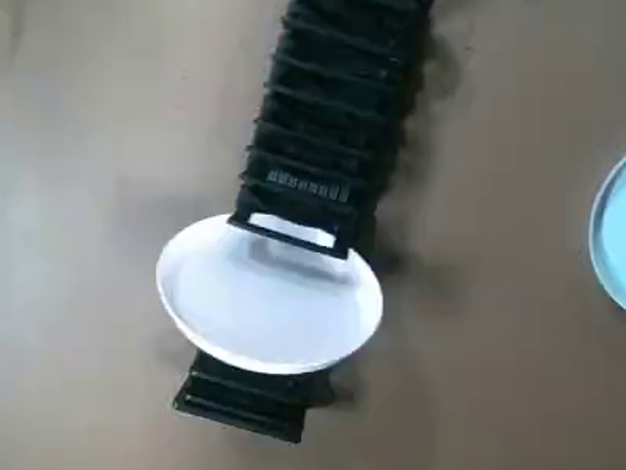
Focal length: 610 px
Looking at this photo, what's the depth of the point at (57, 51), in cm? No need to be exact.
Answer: It's 58 centimetres away.
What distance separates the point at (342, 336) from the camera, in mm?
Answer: 473 millimetres, roughly.
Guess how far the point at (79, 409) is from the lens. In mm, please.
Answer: Its depth is about 628 millimetres.
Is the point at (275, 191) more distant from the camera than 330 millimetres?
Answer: yes
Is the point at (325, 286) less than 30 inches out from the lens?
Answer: yes
